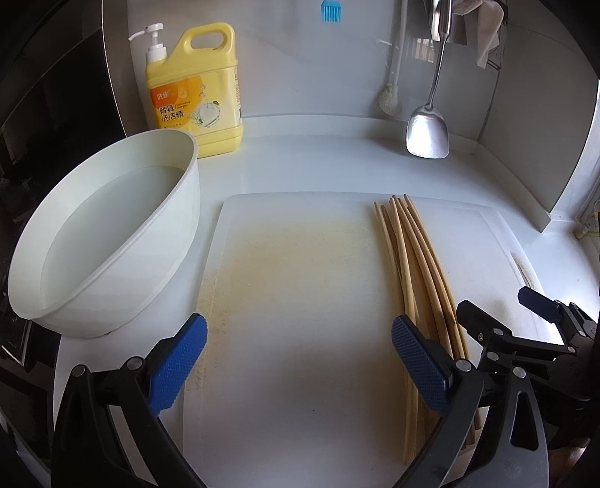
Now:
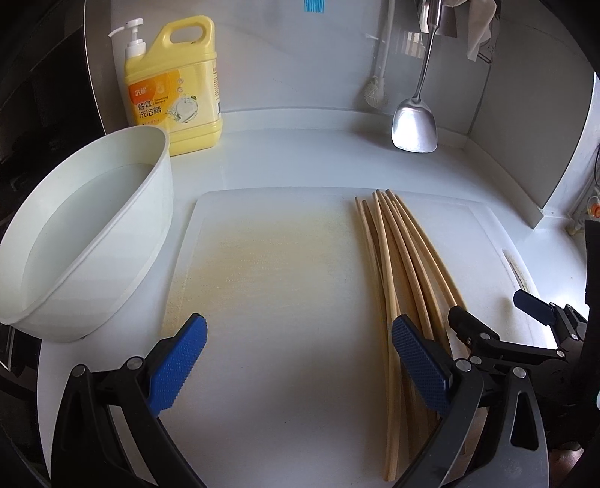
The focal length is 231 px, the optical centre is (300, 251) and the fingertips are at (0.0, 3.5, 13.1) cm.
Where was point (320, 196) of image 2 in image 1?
[340, 201]
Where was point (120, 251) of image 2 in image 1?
[153, 249]
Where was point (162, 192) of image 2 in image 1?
[193, 194]
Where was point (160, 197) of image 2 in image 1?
[191, 199]
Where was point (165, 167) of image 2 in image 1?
[195, 171]
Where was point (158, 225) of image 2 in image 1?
[187, 225]
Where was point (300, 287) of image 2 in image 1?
[325, 287]
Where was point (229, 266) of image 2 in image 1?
[258, 265]
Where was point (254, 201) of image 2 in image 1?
[279, 204]
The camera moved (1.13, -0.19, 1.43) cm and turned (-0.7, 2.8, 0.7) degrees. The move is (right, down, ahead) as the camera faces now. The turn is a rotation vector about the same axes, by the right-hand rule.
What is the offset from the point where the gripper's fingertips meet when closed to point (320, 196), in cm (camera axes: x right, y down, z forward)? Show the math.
In image 1: (340, 201)
Lens distortion: small
Corrected for the turn = (340, 201) rotated by (0.7, -2.8, -0.7) degrees = (328, 198)
Disparity in x = 328 - 320 = 8 px, too small to triangulate
Estimated depth ≈ 22.8 cm
Right of the camera = (x - centre x) · depth / focal length = (320 - 300) · 22.8 / 231 = 2.0 cm
Down from the camera = (y - centre y) · depth / focal length = (196 - 251) · 22.8 / 231 = -5.4 cm
Offset = (right, down, depth) - fingertips = (2.0, -5.4, 22.8) - (0.0, 3.5, 13.1) = (2.0, -8.9, 9.7) cm
Between the fingers? no
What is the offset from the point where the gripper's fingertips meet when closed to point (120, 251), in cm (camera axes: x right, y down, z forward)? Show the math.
In image 1: (153, 249)
Lens distortion: too large to triangulate
Estimated depth ≈ 12.1 cm
Right of the camera ≈ -12.2 cm
Down from the camera ≈ 0.0 cm
Offset = (right, down, depth) - fingertips = (-12.2, 0.0, 12.1) - (0.0, 3.5, 13.1) = (-12.2, -3.5, -1.0) cm
Between the fingers? no
